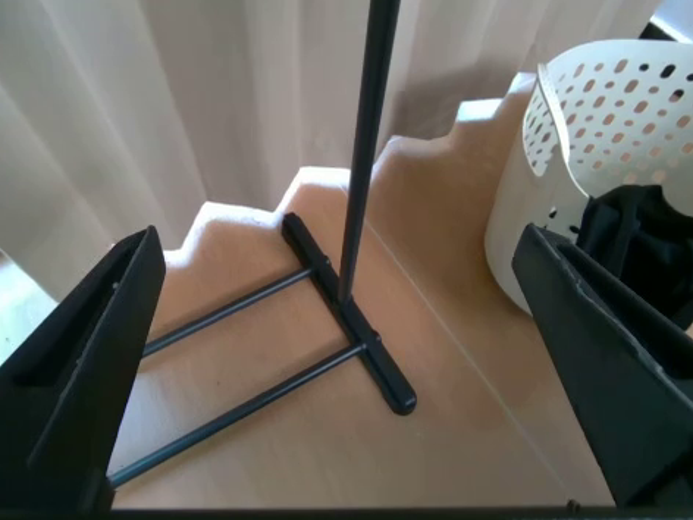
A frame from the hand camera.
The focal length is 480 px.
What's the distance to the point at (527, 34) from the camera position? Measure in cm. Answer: I'd say 94.1 cm.
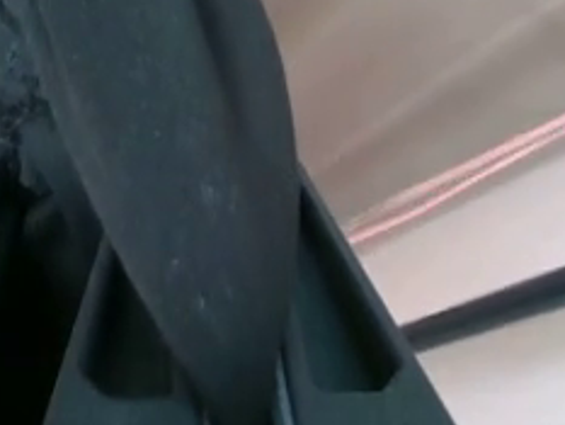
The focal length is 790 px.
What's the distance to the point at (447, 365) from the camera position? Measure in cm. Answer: I'd say 86.7 cm.
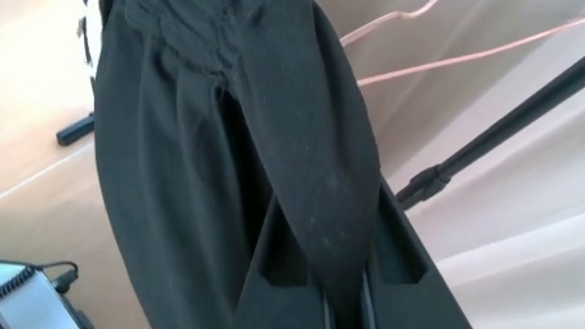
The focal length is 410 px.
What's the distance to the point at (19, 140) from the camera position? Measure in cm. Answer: I'd say 117.1 cm.
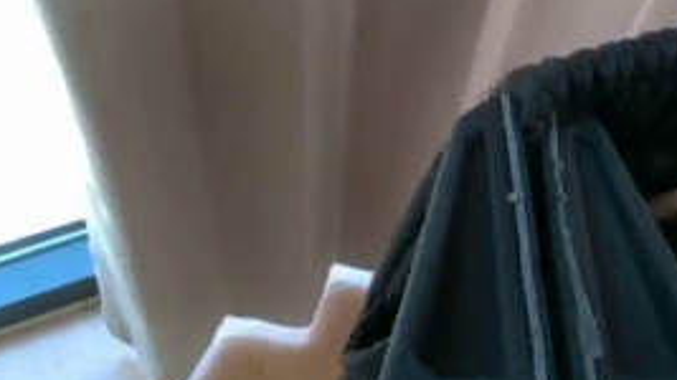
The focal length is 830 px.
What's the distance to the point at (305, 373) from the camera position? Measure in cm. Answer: I'd say 122.3 cm.
